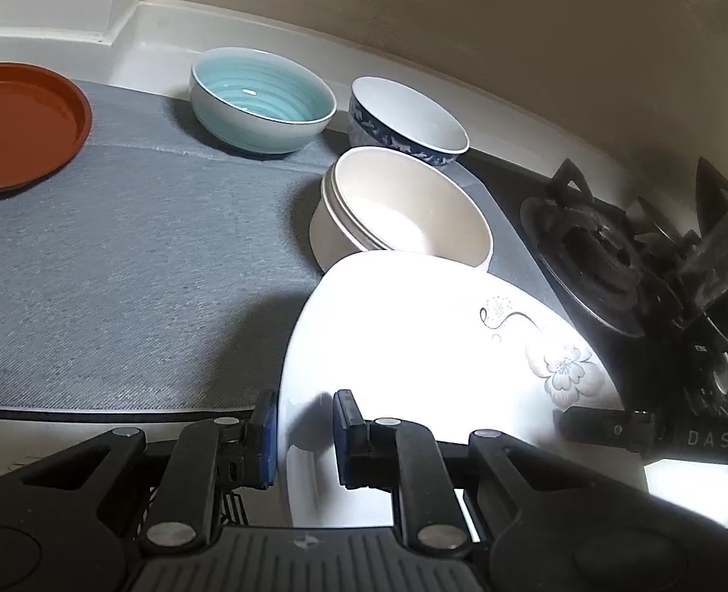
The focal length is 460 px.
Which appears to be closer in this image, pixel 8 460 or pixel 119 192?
pixel 8 460

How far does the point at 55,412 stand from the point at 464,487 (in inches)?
6.76

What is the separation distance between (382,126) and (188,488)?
333mm

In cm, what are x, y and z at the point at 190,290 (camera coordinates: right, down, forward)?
(-9.5, -0.3, 24.3)

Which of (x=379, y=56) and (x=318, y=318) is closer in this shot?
(x=318, y=318)

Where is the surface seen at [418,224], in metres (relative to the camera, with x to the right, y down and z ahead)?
(0.043, -0.055, 0.361)

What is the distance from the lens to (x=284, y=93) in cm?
37.9

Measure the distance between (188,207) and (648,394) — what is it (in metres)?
0.431

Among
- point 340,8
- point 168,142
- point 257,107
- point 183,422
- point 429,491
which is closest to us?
point 429,491

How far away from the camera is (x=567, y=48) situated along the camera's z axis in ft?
1.838

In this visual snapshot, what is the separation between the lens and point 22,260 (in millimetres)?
200

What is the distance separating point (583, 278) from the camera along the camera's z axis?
1.437ft

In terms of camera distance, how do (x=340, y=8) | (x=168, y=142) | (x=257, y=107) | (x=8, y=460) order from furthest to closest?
(x=340, y=8)
(x=257, y=107)
(x=168, y=142)
(x=8, y=460)

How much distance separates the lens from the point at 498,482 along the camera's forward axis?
0.077 meters

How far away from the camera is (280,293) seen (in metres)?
0.272

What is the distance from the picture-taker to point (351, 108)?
374 mm

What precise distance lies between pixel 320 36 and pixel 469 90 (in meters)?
0.215

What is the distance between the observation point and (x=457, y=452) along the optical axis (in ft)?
0.319

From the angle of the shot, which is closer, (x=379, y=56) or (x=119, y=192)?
(x=119, y=192)

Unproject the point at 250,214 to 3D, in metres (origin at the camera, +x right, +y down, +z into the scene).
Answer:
(-0.076, -0.055, 0.302)

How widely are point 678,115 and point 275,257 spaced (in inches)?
33.09

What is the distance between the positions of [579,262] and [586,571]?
0.451 meters

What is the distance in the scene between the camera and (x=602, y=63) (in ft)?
1.920
